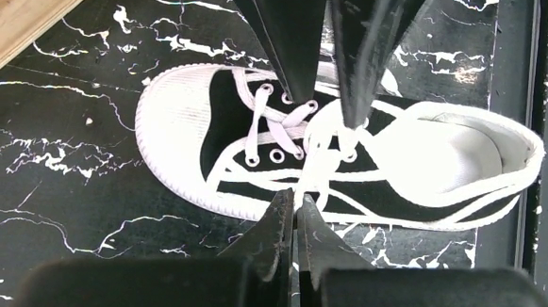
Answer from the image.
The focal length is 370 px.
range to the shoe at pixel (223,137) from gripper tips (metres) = 0.091
